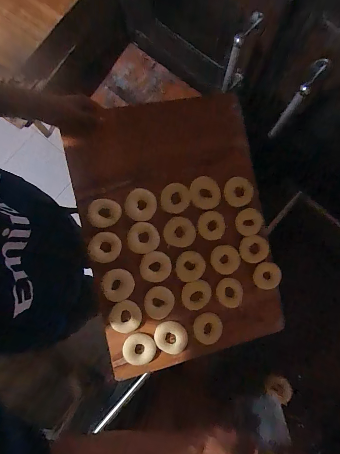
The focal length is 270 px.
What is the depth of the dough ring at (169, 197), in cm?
62.7
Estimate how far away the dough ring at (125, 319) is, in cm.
60.9
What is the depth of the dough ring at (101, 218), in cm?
60.6
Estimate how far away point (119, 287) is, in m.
0.593
